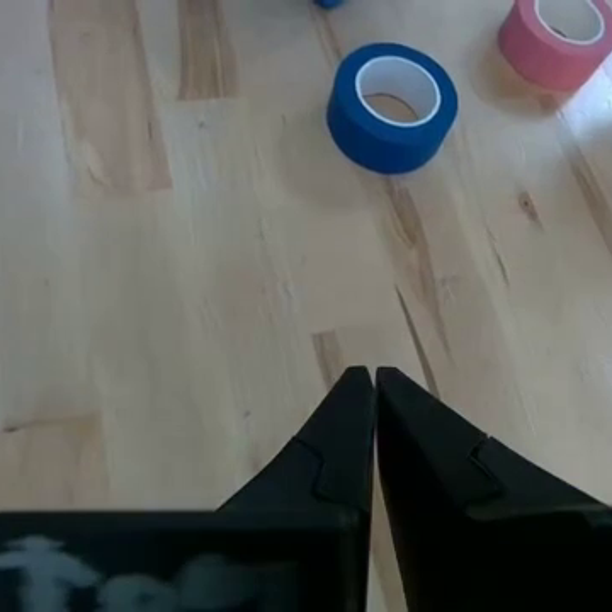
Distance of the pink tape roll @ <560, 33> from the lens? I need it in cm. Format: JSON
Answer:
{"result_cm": 31.9}
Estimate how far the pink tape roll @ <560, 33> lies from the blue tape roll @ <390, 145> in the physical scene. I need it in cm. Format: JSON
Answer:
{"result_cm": 14.8}
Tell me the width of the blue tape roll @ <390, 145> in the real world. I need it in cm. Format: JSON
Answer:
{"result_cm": 5.7}
